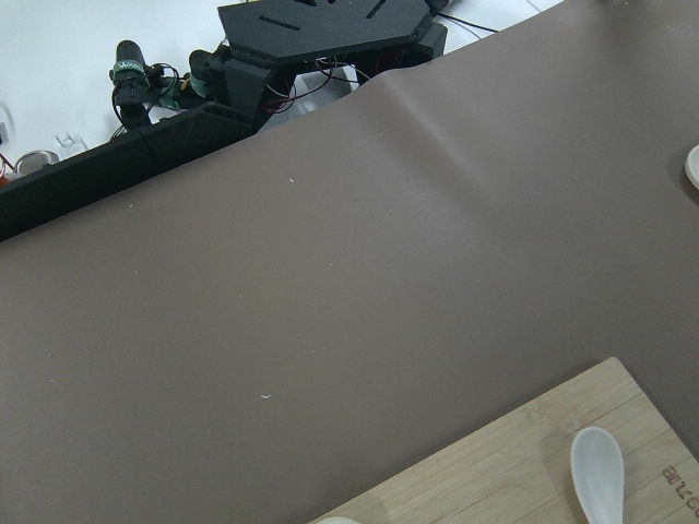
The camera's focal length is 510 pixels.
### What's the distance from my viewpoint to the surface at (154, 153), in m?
The camera is 0.51 meters from the surface at (154, 153).

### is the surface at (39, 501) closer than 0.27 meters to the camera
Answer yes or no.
no

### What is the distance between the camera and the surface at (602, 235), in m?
About 0.48 meters from the camera.

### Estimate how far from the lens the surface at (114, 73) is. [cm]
Approximately 62 centimeters.

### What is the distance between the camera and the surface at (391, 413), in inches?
About 16 inches.

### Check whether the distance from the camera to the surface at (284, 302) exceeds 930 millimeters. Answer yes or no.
no

